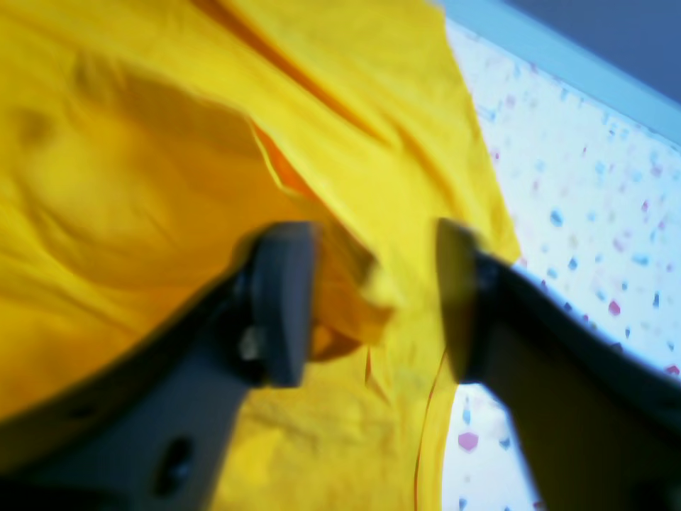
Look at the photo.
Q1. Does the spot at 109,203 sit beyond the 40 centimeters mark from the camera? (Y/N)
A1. N

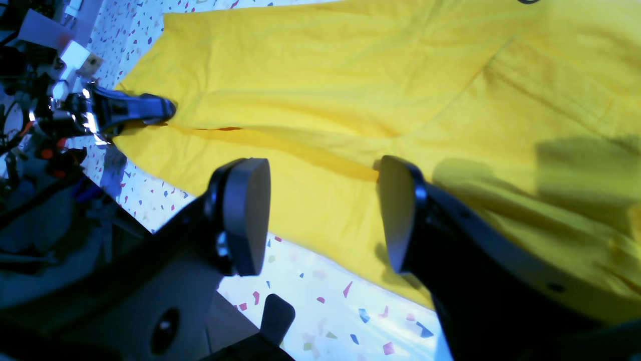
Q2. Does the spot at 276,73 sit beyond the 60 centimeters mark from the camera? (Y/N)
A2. N

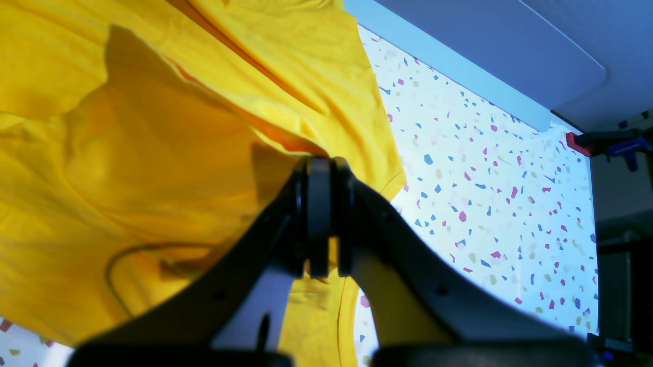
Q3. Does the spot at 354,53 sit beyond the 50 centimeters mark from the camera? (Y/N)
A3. N

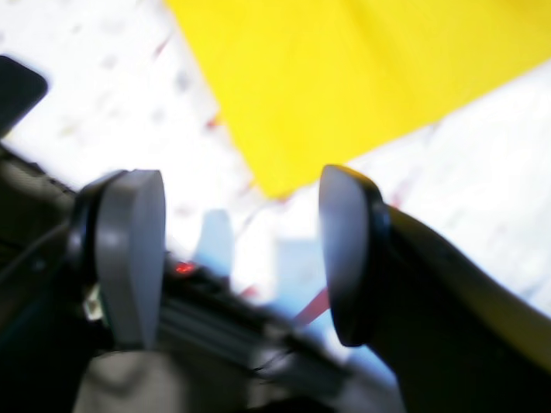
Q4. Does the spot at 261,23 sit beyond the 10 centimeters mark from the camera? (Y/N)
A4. Y

